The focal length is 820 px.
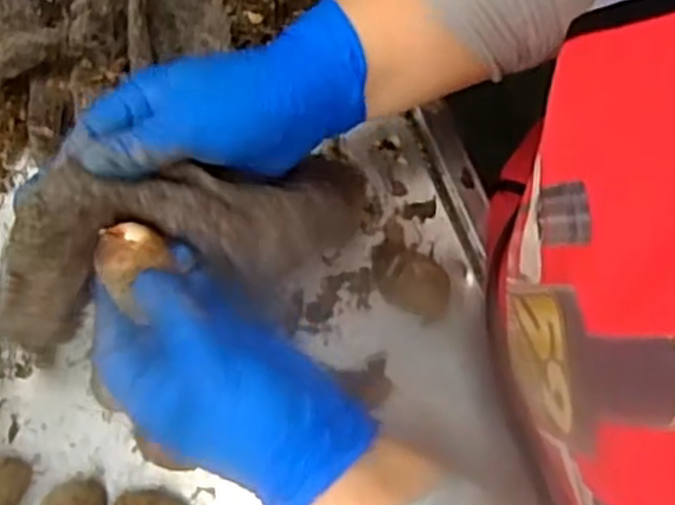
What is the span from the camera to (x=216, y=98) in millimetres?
368

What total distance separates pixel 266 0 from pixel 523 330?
0.306 metres

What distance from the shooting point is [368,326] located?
0.535m

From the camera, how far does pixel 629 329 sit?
260 millimetres

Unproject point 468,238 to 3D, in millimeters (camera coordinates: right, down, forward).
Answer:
(82, -11, 543)

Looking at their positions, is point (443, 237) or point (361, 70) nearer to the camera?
point (361, 70)

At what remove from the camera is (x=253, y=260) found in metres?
0.401

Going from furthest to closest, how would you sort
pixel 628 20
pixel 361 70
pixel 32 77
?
pixel 32 77
pixel 361 70
pixel 628 20

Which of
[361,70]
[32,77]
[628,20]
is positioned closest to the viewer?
[628,20]

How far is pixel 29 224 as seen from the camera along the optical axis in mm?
360

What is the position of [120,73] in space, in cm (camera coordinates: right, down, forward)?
(-13.8, -11.4, 49.9)

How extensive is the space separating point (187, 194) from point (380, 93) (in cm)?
10.7

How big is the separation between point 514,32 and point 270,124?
0.126m

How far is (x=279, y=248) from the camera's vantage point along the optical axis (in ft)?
1.349

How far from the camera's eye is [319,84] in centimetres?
38.3

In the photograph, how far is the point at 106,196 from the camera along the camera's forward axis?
1.175 feet

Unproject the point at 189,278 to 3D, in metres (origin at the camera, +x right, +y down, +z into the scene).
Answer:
(-0.070, 0.012, 0.384)

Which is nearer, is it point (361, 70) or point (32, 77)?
point (361, 70)

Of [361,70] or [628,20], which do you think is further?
[361,70]

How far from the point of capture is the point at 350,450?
0.373 m

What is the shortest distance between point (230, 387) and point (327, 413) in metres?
0.045

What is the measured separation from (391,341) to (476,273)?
69 mm

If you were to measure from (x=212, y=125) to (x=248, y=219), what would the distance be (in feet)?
0.177
